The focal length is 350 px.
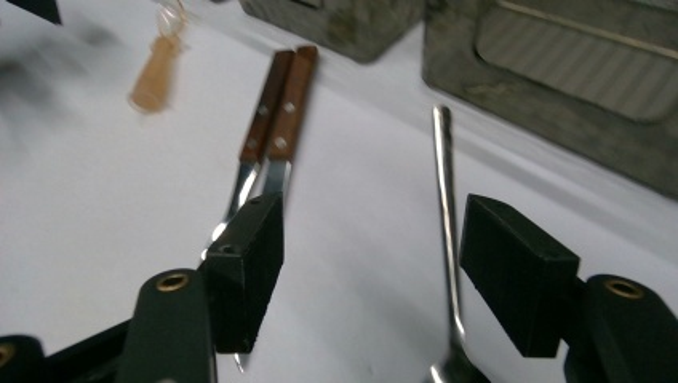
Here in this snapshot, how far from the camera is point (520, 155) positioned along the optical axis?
181 millimetres

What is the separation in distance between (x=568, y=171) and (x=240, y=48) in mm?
242

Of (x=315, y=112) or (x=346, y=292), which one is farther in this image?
(x=315, y=112)

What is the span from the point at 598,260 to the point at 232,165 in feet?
0.626

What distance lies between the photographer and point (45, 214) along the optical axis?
0.706 ft

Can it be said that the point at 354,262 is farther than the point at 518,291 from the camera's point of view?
Yes

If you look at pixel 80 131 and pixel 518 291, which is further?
pixel 80 131

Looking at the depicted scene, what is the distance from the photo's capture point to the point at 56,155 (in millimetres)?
245

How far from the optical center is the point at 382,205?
0.581ft

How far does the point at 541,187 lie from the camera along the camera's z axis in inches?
6.67

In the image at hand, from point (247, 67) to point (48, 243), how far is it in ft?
0.558

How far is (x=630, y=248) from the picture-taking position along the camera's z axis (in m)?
0.147

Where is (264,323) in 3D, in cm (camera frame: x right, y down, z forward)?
(-3.3, 5.9, 15.5)

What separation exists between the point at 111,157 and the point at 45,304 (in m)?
0.098

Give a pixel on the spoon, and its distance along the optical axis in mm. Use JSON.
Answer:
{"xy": [442, 198], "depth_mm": 174}

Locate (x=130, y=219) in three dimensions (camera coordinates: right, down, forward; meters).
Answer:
(-0.121, 0.016, 0.201)

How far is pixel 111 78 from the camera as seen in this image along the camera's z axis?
287 mm

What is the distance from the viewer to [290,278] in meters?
0.165
